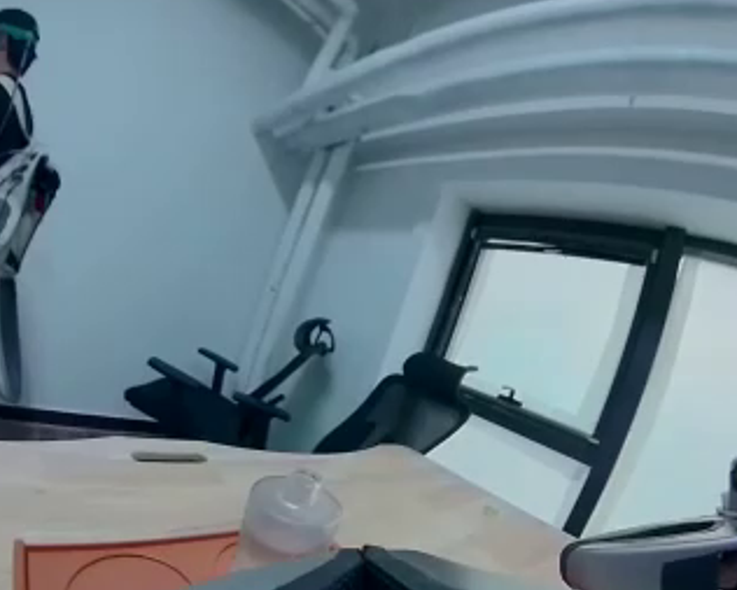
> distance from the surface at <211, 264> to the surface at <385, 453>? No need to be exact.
Straight line: 62 inches.
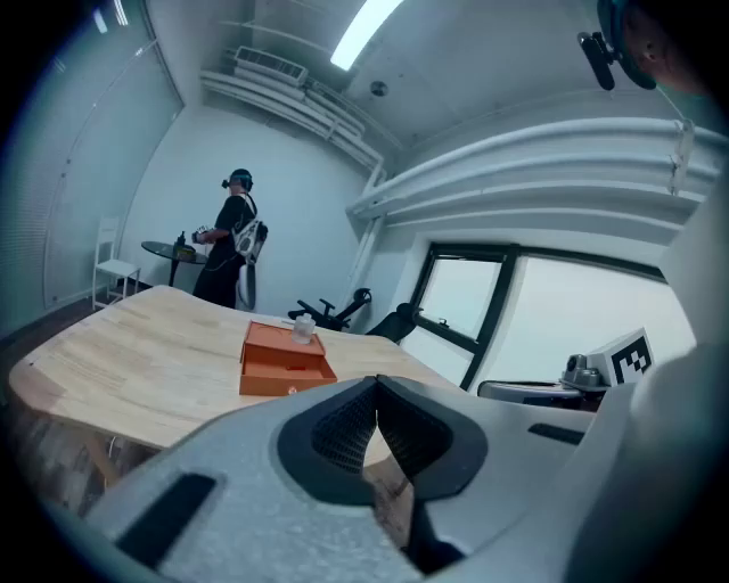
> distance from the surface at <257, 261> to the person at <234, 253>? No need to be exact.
Straight line: 31 inches.
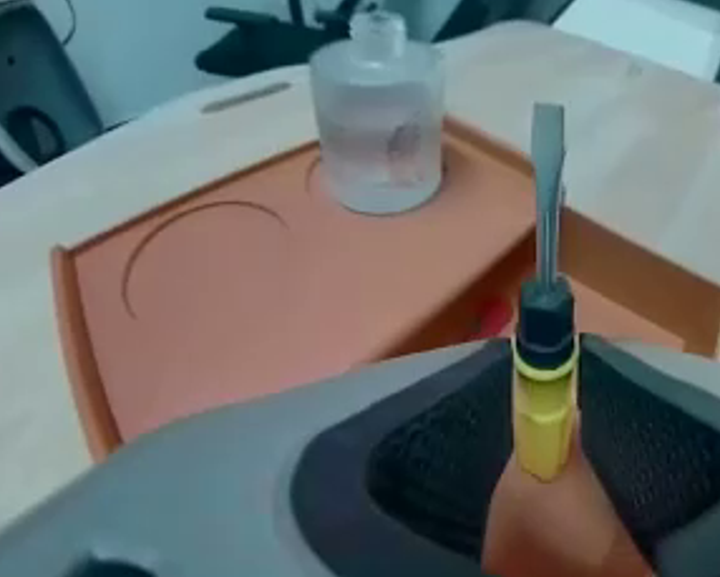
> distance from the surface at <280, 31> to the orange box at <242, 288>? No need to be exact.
Straight line: 56 inches.
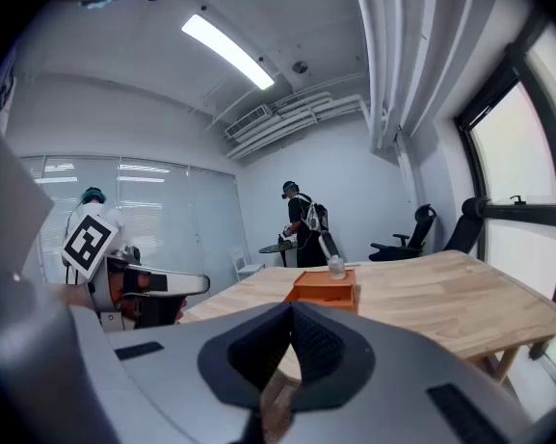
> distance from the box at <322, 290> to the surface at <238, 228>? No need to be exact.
Straight line: 106 inches.
